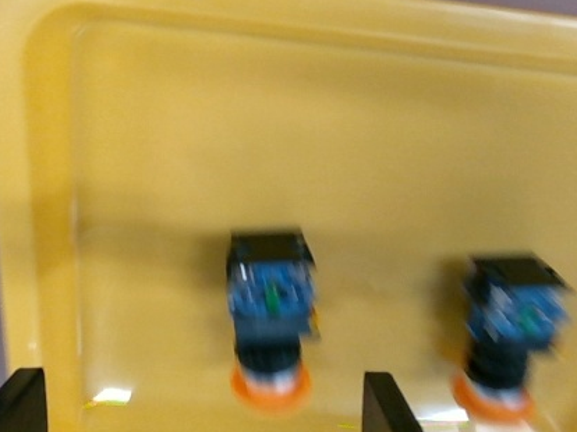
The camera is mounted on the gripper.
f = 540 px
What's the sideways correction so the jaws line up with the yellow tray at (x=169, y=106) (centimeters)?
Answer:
1.9 centimeters to the left
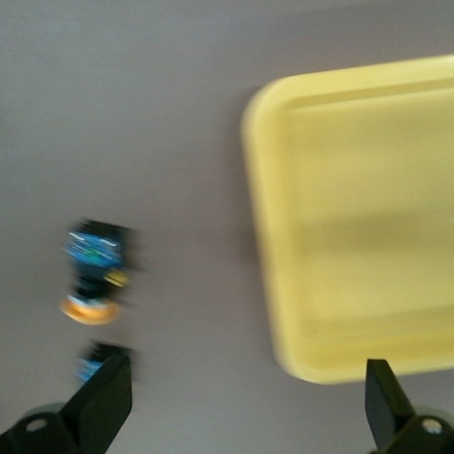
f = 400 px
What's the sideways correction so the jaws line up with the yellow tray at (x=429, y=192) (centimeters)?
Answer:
13.4 centimeters to the right
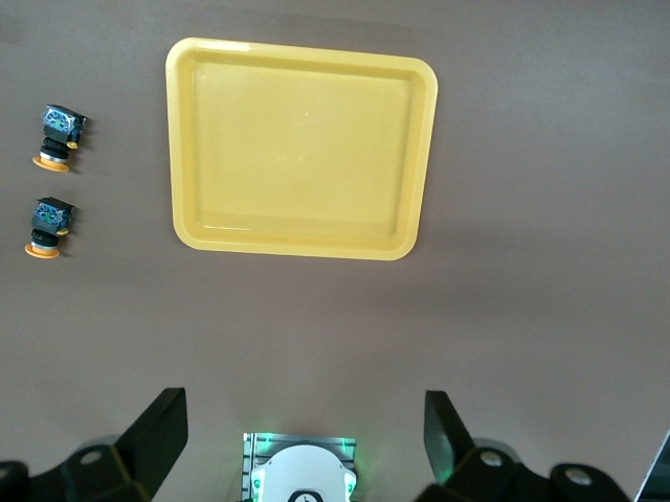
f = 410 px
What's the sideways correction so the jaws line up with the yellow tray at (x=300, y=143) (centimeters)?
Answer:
3.5 centimeters to the left
